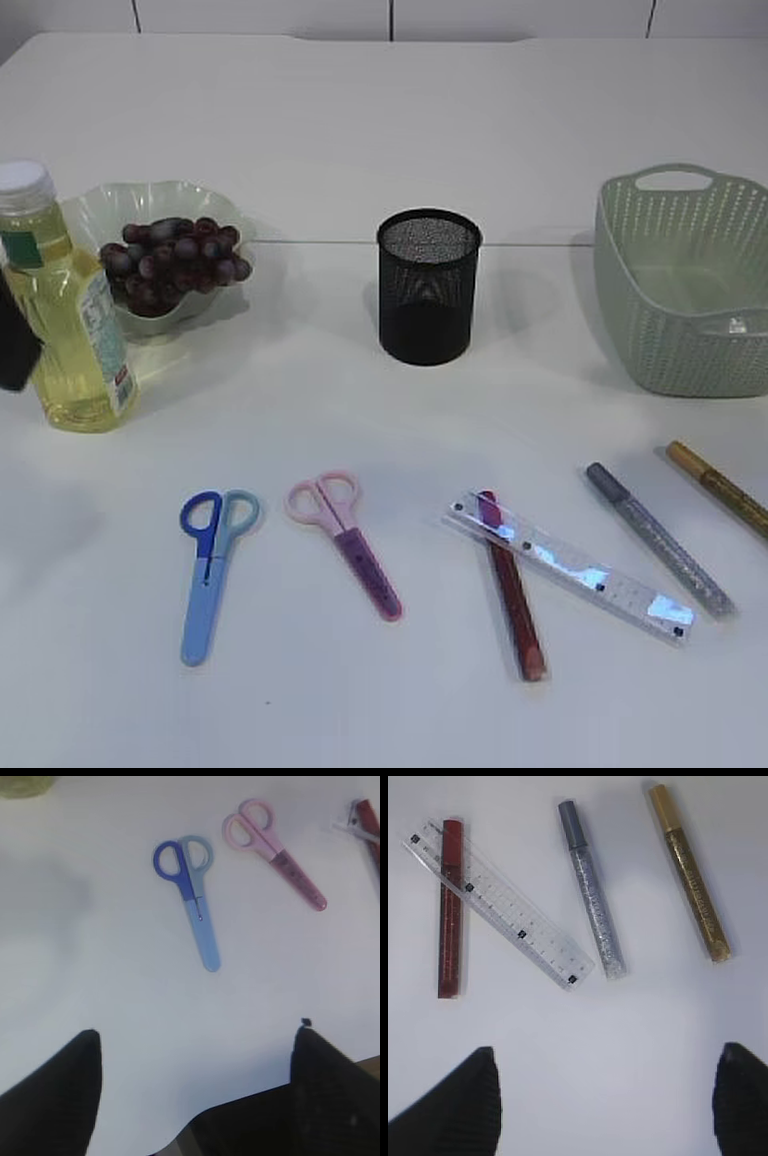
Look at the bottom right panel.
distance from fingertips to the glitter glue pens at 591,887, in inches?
8.5in
